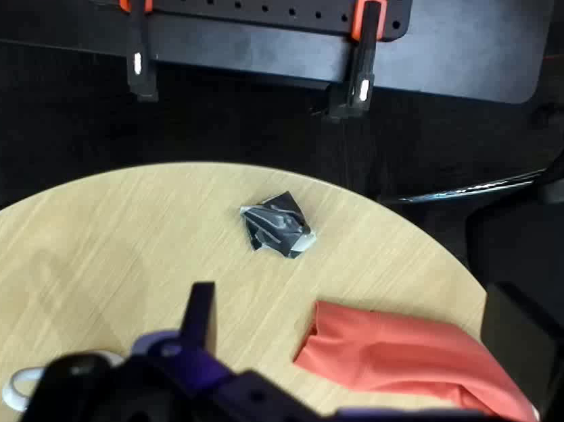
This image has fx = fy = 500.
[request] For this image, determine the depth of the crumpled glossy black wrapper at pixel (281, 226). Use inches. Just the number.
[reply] 21.3
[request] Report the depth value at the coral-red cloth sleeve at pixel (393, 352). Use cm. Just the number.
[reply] 58.9
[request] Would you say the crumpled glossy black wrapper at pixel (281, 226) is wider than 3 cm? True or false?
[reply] True
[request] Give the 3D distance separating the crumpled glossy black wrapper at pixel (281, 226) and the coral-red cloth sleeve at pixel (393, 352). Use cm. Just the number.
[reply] 20.6
